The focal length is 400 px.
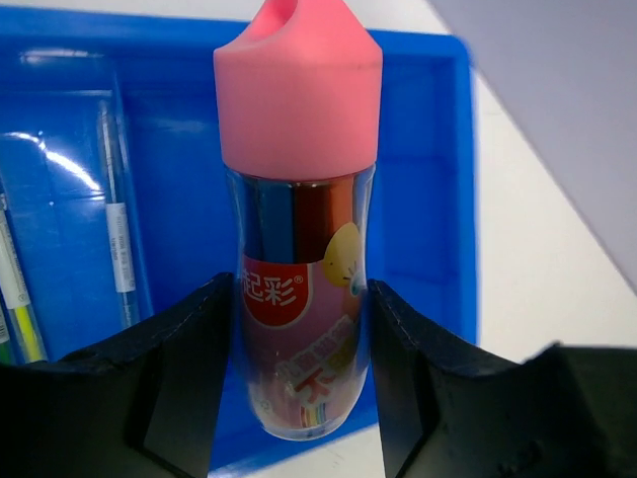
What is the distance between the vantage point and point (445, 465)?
0.07m

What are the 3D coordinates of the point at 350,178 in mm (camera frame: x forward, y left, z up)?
(101, -8, 15)

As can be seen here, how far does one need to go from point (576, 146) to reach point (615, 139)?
3.0 cm

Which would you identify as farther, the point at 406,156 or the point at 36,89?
the point at 406,156

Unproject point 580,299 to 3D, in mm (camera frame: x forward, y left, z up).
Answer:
(415, -276, -63)

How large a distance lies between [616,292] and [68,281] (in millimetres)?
523

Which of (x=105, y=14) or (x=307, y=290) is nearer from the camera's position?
(x=307, y=290)

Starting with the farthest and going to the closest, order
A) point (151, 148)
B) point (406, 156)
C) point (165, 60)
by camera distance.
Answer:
1. point (406, 156)
2. point (151, 148)
3. point (165, 60)

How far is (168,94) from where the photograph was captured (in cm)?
21.8

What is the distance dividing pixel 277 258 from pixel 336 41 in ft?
0.18

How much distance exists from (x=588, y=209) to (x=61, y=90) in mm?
433

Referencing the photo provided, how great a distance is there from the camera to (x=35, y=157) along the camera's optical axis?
0.652ft

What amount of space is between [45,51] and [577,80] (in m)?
0.31

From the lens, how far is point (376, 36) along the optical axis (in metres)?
0.19

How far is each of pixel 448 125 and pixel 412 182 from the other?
0.152 feet

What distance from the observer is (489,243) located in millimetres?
349

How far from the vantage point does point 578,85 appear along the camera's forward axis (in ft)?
0.91

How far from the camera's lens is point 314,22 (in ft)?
0.28

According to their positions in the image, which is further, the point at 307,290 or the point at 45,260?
the point at 45,260

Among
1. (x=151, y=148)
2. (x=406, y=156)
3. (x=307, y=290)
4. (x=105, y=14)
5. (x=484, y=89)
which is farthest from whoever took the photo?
(x=484, y=89)

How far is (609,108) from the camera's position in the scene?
0.912 ft

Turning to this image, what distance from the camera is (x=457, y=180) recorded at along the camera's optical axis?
0.22 m

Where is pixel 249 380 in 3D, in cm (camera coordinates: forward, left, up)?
(13.0, 2.3, -4.6)
